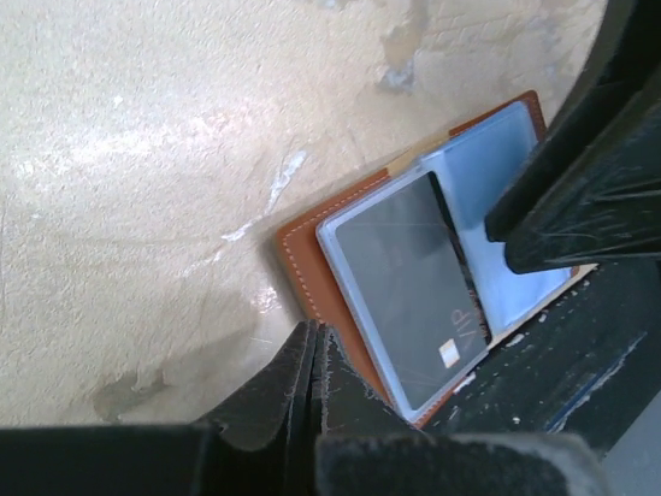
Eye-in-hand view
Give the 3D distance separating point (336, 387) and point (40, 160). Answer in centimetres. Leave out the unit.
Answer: 10.5
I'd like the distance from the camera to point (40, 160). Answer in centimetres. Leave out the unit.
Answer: 13.2
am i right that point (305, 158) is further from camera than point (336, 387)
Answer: yes
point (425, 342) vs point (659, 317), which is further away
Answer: point (659, 317)
